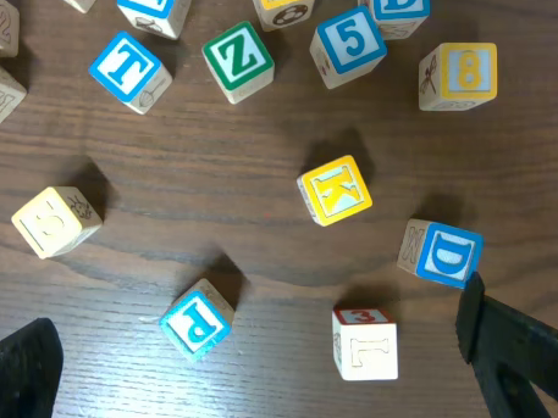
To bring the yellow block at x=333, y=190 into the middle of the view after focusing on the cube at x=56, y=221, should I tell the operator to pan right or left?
Right.
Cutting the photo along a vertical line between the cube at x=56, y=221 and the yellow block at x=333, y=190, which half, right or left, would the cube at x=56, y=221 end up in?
Left.
